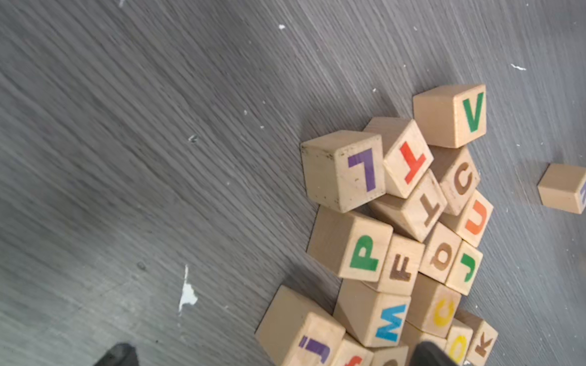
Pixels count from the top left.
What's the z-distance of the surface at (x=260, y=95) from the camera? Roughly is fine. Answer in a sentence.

The surface at (x=260, y=95) sits 16 cm from the camera.

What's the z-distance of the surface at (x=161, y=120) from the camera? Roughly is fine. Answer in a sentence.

The surface at (x=161, y=120) sits 13 cm from the camera.

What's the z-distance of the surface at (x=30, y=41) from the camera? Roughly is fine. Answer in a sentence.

The surface at (x=30, y=41) sits 11 cm from the camera.

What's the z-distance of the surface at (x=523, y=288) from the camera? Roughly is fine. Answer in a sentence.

The surface at (x=523, y=288) sits 36 cm from the camera.

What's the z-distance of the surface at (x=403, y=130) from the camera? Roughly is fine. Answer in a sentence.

The surface at (x=403, y=130) sits 18 cm from the camera.

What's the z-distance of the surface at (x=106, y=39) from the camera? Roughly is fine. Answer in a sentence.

The surface at (x=106, y=39) sits 12 cm from the camera.

